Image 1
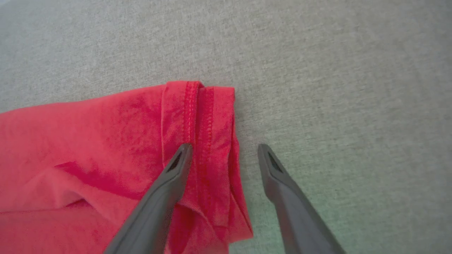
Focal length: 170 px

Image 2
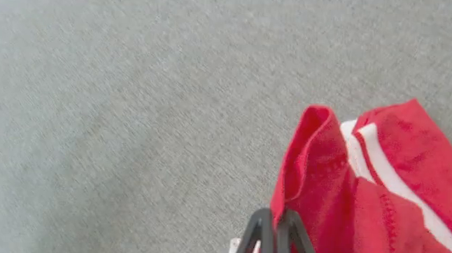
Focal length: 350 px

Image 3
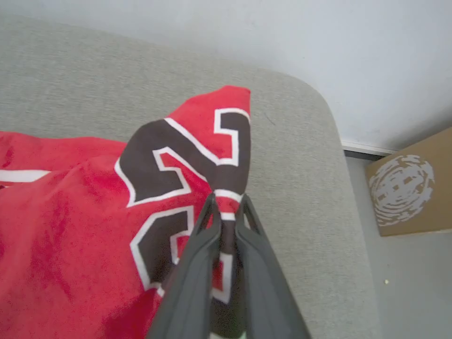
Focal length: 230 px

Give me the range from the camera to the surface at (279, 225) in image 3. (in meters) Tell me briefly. About 0.238 metres from the camera.
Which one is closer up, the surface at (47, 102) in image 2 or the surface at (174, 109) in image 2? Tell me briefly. That would be the surface at (174, 109) in image 2.
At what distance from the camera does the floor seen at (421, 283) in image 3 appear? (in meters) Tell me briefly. Close to 0.709 metres.
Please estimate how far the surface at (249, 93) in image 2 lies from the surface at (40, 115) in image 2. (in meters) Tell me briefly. About 0.182 metres, straight-line.
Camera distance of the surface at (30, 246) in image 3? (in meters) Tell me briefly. Its depth is about 0.137 metres.
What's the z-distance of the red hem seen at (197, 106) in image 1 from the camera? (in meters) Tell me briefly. Looks like 0.101 metres.
